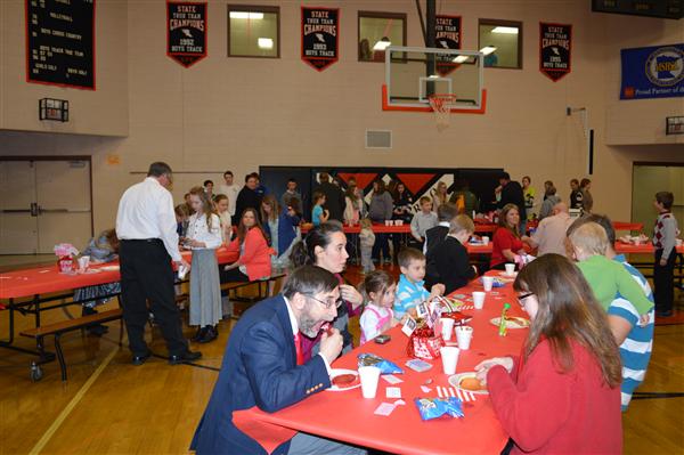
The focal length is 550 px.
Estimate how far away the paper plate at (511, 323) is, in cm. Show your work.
Edges: (490, 322), (528, 323)
Real span: about 23.5 cm
Span in pixels = sqrt((528 - 490)^2 + (323 - 322)^2) = 38 px
Depth = focal length * real span / span in pixels = 550 * 23.5 / 38 = 340.1 cm
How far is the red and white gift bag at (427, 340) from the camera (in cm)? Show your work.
Edges: (407, 344), (444, 343)
Real span: about 18.1 cm
Span in pixels = sqrt((444 - 407)^2 + (344 - 343)^2) = 37 px
Depth = focal length * real span / span in pixels = 550 * 18.1 / 37 = 269.1 cm
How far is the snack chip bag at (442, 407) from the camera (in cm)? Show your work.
Edges: (417, 409), (462, 405)
Real span: about 16.6 cm
Span in pixels = sqrt((462 - 417)^2 + (409 - 405)^2) = 45 px
Depth = focal length * real span / span in pixels = 550 * 16.6 / 45 = 202.9 cm
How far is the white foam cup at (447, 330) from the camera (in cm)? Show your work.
Edges: (447, 317), (447, 341)
Real span: about 13.1 cm
Span in pixels = 341 - 317 = 24 px
Depth = focal length * real span / span in pixels = 550 * 13.1 / 24 = 300.2 cm
